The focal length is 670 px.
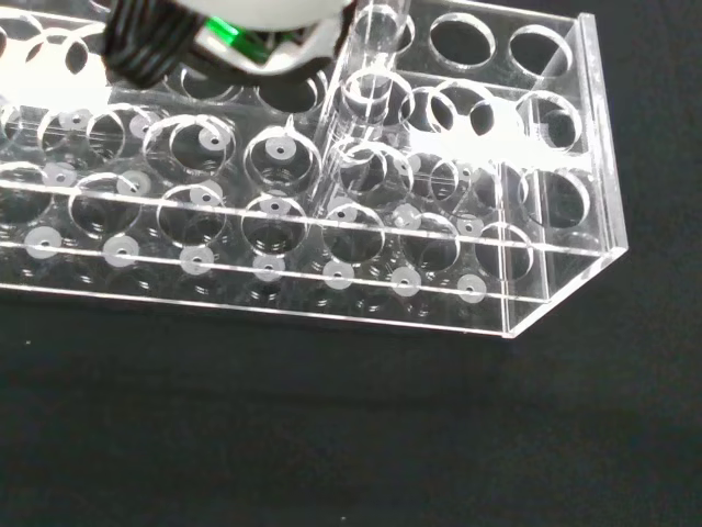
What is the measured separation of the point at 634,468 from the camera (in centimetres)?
23.0

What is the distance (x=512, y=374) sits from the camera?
0.235 metres

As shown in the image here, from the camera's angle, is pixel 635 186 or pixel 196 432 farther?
pixel 635 186

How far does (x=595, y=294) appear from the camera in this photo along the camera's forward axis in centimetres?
25.4

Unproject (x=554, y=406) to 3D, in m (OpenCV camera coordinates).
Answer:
(0.069, 0.049, 0.233)

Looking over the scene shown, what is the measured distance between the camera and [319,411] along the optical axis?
0.713ft

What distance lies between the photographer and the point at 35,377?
0.206 meters

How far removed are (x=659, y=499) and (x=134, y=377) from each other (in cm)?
17.7

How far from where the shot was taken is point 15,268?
0.216m

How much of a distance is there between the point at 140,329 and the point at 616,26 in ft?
0.824

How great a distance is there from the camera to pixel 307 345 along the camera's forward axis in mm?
225

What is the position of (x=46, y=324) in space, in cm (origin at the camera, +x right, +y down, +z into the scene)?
(-9.7, 1.9, 21.3)

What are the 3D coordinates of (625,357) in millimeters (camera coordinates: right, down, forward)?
(99, 34, 246)

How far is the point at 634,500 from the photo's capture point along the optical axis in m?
0.225

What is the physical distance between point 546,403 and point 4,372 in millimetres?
175

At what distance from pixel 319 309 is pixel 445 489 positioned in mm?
71

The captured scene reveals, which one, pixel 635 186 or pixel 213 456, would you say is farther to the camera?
pixel 635 186

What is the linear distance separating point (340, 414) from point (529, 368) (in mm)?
70

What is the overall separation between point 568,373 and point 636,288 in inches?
1.90

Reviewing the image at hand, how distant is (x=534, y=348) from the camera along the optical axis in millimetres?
241

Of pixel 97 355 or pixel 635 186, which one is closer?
pixel 97 355
